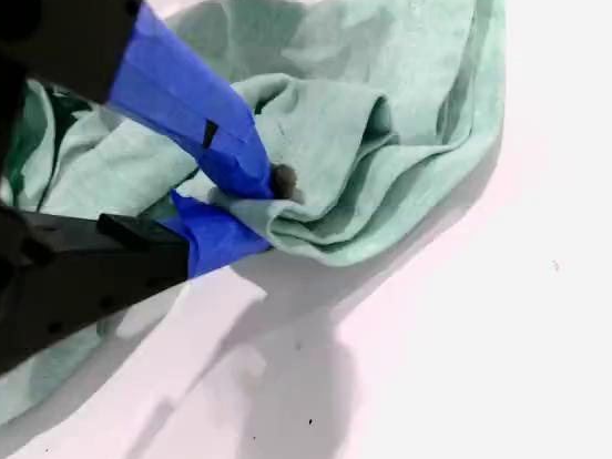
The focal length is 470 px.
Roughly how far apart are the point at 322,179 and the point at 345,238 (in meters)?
0.020

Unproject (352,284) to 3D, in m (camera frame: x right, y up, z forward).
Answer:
(0.015, -0.020, 0.153)

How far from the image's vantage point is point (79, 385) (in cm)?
18.2

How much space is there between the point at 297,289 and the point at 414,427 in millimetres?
58

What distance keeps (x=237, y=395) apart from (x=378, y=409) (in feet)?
0.153

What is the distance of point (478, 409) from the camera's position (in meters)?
0.123

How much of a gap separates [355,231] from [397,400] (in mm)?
53

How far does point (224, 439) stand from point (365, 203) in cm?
9.1

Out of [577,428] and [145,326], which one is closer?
[577,428]

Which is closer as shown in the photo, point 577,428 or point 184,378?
point 577,428

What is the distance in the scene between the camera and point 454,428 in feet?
0.406

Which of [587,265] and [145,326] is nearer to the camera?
[587,265]

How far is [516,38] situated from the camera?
0.168 metres

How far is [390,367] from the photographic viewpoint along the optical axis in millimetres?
137

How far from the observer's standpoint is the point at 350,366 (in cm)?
14.2

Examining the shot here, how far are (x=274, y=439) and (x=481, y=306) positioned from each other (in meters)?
0.074

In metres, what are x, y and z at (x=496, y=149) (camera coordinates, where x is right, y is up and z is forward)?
(0.061, 0.028, 0.153)

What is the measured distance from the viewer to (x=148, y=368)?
17.2cm

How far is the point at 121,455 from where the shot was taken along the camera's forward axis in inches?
6.36

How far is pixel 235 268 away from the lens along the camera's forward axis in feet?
0.576

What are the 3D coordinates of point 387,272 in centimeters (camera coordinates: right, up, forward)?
(2.6, -1.5, 15.0)
